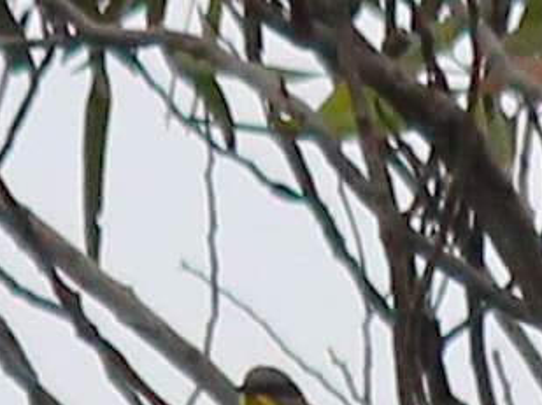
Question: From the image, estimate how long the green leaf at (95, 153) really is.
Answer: about 0.3 feet

